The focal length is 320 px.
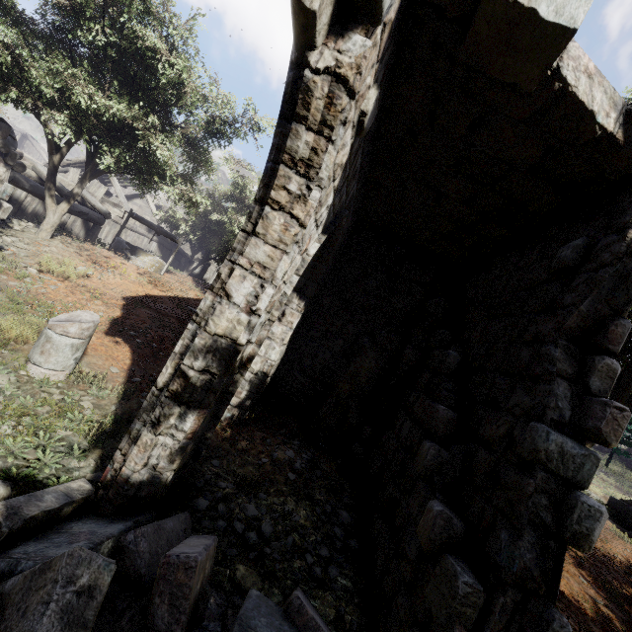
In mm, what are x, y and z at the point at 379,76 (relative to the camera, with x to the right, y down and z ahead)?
(642, -2413, 3184)

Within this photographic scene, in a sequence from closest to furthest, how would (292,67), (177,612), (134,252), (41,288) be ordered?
(177,612) → (292,67) → (41,288) → (134,252)

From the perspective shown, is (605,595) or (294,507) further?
(605,595)

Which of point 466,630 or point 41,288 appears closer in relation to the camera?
point 466,630

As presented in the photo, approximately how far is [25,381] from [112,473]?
7.57 feet

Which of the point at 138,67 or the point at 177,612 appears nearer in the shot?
the point at 177,612

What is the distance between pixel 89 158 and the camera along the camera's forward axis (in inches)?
360

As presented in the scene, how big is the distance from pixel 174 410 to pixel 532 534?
310cm

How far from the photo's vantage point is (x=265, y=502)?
430cm

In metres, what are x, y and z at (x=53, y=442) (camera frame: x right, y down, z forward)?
(-2.92, 1.41, 3.52)

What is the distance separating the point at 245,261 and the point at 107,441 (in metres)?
3.02

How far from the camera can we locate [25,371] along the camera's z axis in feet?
13.8

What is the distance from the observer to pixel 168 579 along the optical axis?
2092 mm

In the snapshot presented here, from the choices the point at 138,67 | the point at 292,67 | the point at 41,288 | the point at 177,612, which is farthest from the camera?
the point at 138,67

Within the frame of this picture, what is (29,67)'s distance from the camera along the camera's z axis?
678 cm

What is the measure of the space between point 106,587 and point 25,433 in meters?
2.67

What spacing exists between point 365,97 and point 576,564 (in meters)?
9.58

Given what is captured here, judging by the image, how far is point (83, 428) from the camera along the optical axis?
3.84 metres

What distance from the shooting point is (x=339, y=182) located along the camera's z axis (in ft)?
12.6

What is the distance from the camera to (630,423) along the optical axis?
888 inches

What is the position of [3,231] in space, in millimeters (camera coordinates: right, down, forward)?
(-8067, -2179, 8156)

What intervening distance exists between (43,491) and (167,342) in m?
4.72

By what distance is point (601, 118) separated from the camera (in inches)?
116
